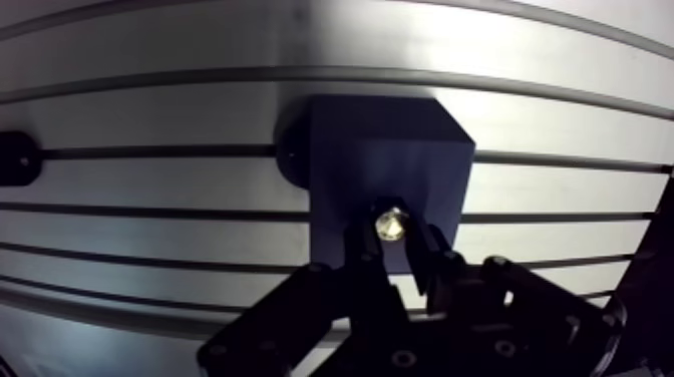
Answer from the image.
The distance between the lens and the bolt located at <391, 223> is 169mm.
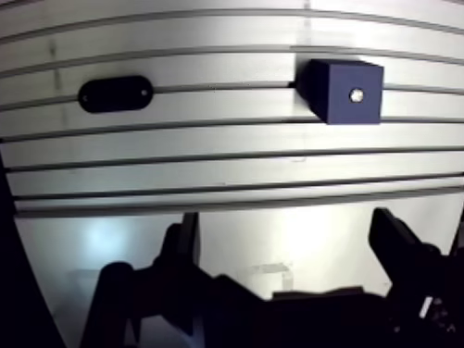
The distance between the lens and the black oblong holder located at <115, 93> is 442mm.
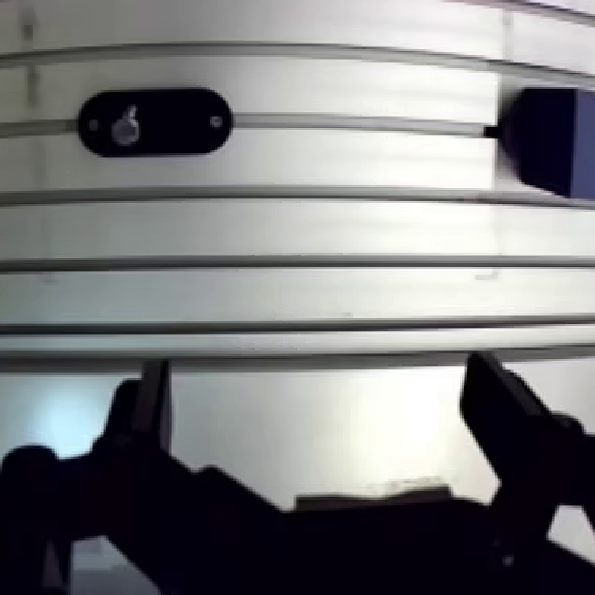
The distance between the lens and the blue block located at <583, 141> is 335mm.
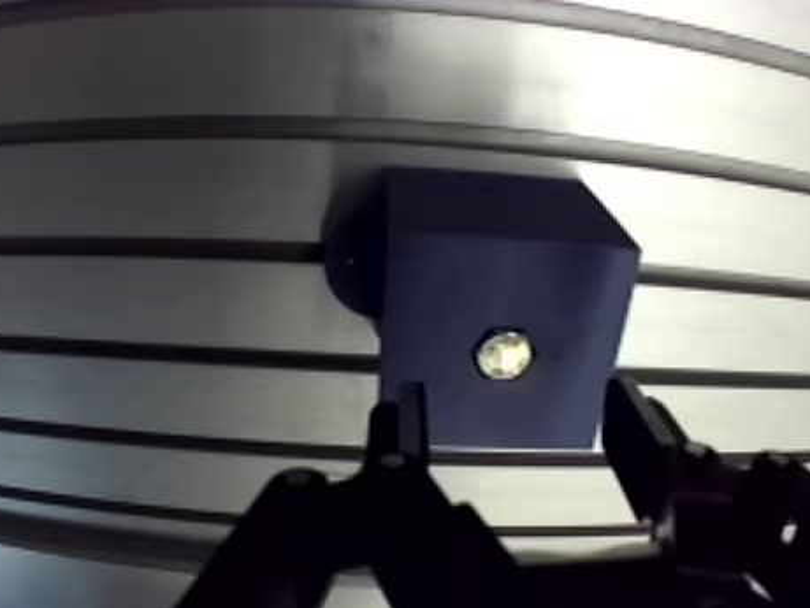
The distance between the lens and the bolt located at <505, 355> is 202mm.
